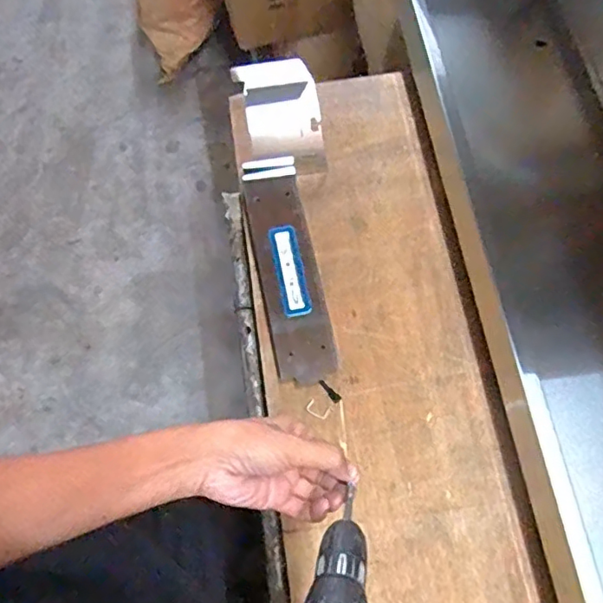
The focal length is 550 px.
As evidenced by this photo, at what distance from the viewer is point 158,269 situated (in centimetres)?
151.9

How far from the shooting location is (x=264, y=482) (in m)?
0.46

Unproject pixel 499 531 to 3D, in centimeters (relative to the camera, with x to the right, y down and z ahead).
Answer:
(21.5, 25.0, 60.1)

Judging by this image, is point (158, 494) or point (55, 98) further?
point (55, 98)

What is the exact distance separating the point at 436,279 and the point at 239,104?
0.38 metres

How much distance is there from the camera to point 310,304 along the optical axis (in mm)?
671

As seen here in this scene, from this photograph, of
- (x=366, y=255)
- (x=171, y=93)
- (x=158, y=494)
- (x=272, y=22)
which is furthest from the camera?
(x=171, y=93)

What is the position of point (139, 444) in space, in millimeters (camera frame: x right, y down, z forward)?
(-123, 109, 423)

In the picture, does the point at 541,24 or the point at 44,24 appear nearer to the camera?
the point at 541,24

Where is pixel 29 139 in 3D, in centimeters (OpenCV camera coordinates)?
(-81.6, -48.6, 165.5)

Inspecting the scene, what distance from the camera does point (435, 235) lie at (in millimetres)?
717

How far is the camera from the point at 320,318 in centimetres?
66.0

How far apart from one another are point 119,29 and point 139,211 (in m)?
0.67

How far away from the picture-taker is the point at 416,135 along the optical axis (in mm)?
764

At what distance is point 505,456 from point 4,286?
55.87 inches

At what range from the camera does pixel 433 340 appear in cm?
67.6

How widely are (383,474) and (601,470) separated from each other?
230 millimetres

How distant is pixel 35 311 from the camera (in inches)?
58.94

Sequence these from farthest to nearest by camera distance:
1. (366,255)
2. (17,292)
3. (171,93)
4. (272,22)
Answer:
(171,93), (17,292), (272,22), (366,255)

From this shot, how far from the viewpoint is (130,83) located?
5.687 ft

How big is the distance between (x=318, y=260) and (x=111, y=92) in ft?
4.39

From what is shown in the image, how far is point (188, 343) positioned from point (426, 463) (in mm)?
948

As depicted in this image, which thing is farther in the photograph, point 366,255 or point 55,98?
point 55,98
